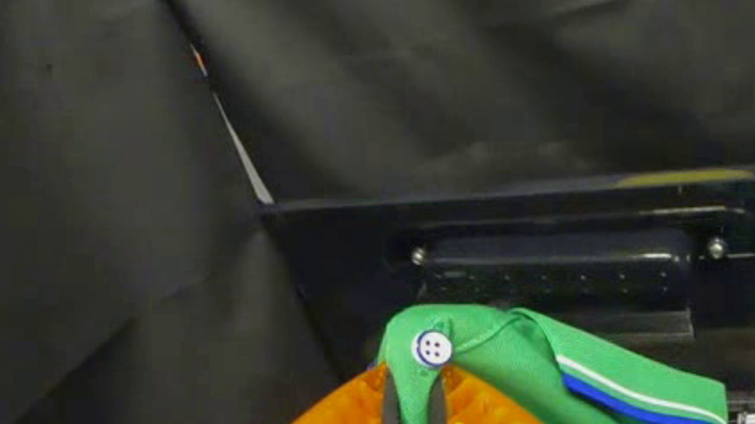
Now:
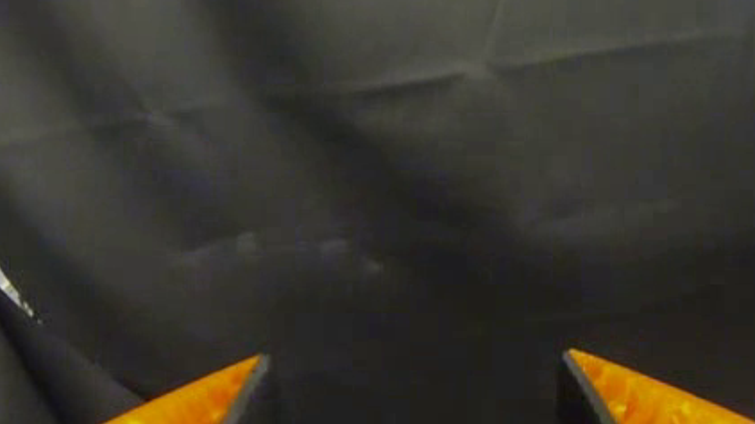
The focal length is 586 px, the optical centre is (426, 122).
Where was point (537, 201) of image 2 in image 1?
[716, 100]
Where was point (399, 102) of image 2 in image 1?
[593, 24]
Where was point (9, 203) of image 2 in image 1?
[287, 131]
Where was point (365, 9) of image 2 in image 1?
out of view
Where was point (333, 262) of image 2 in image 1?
[554, 161]
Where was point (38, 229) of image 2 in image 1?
[311, 151]
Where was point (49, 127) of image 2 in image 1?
[317, 69]
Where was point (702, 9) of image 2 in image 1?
out of view
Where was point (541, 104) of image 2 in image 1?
[706, 17]
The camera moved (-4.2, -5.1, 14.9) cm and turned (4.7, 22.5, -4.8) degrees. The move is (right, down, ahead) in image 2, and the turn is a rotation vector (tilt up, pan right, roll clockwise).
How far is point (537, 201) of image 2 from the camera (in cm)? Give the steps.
Same point in image 1: (716, 100)
Lens distortion: too large to triangulate
Depth by eye ≈ 61.7 cm
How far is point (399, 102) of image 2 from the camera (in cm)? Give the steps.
Same point in image 1: (593, 24)
Lens distortion: too large to triangulate
Depth by eye ≈ 56.1 cm
